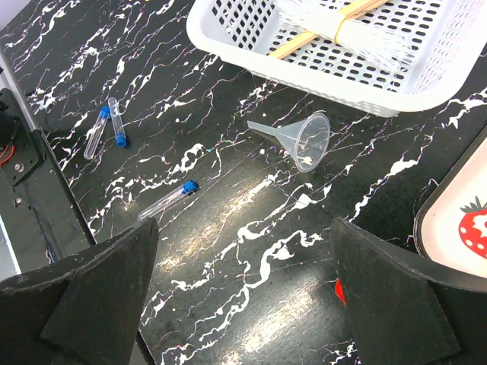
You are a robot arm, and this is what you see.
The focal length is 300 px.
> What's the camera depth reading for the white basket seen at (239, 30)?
36.0 centimetres
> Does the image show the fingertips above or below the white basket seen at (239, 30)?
below
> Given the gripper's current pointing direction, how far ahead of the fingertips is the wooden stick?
29.7 centimetres
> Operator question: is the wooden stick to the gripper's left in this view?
no
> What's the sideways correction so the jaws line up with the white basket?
0.6 centimetres to the left
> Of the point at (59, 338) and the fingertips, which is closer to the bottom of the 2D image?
the point at (59, 338)
